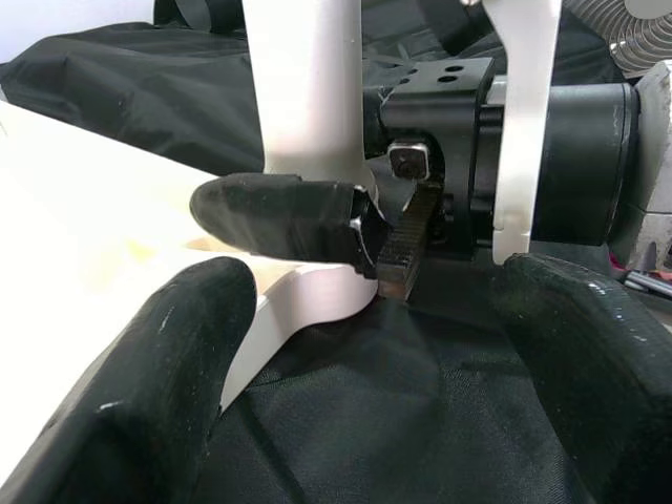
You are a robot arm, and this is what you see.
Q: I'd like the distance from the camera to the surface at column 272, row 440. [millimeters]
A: 150
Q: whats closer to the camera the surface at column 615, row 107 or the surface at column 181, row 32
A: surface at column 615, row 107
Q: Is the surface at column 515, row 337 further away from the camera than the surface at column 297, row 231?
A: No
